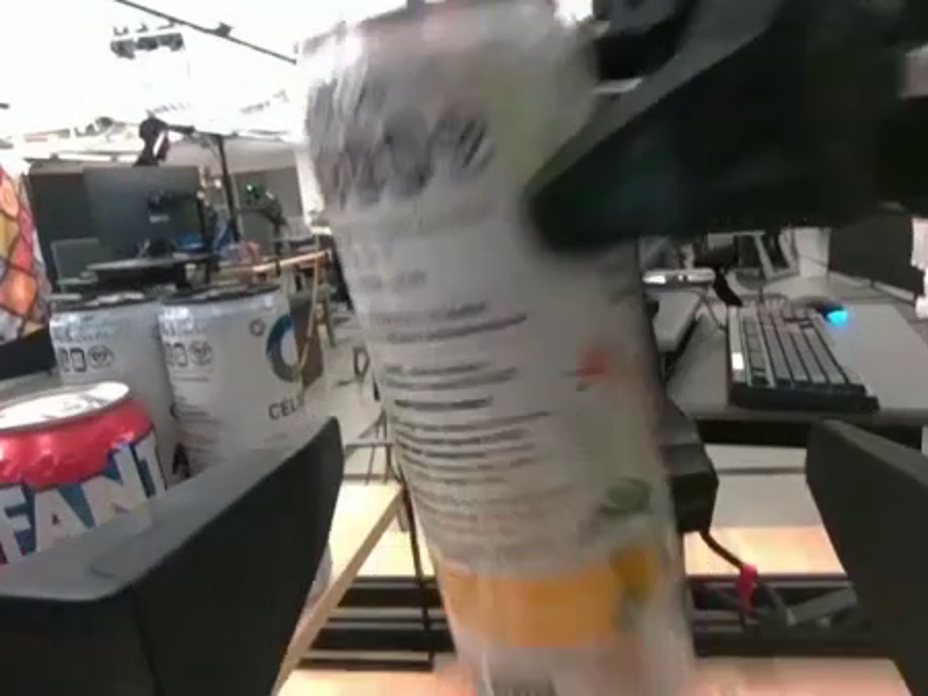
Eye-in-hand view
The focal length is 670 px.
Question: If x increases rightward in the image, is the image x of the canned beverage at pixel (64, 470) minus the image x of the white can at pixel (225, 324) negative or positive?
Answer: negative

Question: Taking horizontal pixel position as a number rising toward the right, does the tall can at pixel (503, 324) score higher than the canned beverage at pixel (64, 470)?
Answer: yes

Question: Which of the white can at pixel (225, 324) or the tall can at pixel (503, 324) does not have the other one to its right, from the camera's view?
Answer: the tall can

